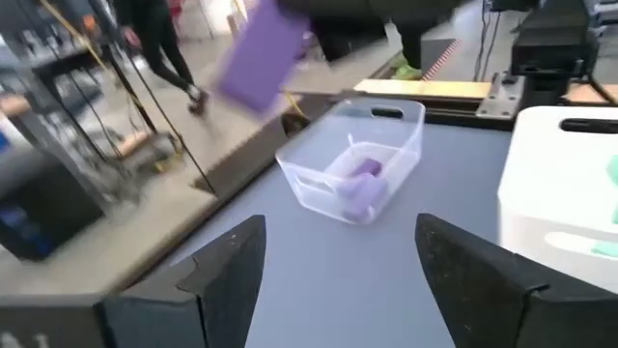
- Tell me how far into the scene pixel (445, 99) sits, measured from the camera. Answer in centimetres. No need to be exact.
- 55 cm
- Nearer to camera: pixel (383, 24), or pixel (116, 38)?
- pixel (383, 24)
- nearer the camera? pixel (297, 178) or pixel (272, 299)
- pixel (272, 299)
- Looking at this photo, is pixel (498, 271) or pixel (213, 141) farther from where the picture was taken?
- pixel (213, 141)
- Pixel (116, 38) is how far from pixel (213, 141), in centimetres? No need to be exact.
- 102 cm
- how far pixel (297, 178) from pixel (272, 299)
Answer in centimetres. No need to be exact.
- 15 cm
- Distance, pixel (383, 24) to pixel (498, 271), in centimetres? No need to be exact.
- 12 cm
